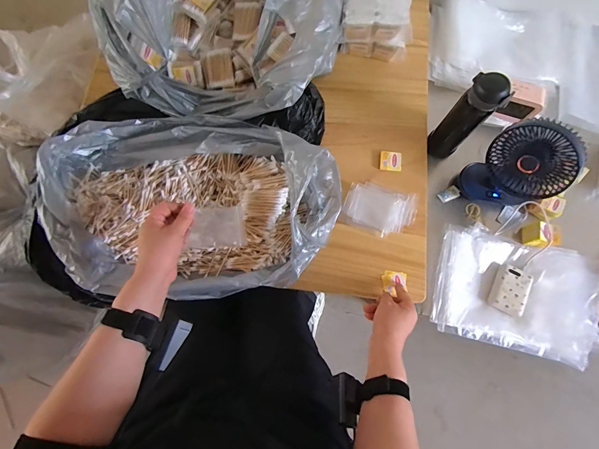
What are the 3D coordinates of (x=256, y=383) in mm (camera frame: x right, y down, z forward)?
(-68, 253, 502)

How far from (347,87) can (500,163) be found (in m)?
0.361

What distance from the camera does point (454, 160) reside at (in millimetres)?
746

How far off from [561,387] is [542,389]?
0.062 metres

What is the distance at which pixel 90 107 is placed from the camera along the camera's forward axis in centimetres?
69.5

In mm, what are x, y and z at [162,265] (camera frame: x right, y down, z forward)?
(-184, 55, 423)

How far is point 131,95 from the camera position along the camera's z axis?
657mm

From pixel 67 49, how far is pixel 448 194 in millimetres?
1050

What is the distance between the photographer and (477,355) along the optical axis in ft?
3.296

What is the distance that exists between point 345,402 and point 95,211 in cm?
55.0

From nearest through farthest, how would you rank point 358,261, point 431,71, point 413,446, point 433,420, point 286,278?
point 413,446 → point 286,278 → point 358,261 → point 431,71 → point 433,420

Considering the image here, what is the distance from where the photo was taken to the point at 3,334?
32.33 inches

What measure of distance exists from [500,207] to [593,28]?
0.582 meters

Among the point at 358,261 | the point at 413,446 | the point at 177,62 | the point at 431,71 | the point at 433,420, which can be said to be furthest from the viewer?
the point at 433,420

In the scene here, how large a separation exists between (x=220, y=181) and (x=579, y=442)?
1320 mm

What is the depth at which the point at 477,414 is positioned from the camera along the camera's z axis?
0.973 m

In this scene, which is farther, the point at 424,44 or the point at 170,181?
the point at 424,44

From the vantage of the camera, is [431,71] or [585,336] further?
[431,71]

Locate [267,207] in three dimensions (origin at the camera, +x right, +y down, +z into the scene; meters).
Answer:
(-0.060, -0.033, 0.594)

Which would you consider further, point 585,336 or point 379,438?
point 585,336

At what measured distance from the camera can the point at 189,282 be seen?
531 mm

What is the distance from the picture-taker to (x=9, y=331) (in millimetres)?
826

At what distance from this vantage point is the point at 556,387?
1006mm
